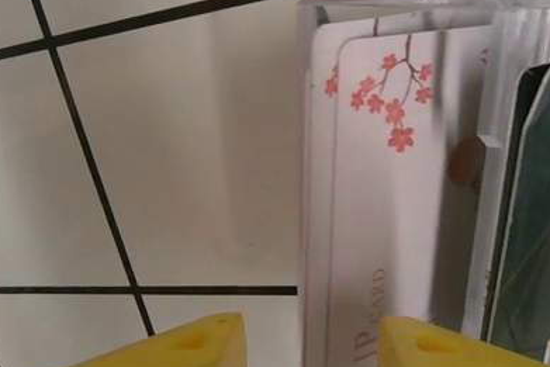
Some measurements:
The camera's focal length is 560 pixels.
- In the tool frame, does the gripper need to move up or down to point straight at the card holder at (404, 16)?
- Up.
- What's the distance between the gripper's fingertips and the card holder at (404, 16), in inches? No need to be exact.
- Around 2 inches.
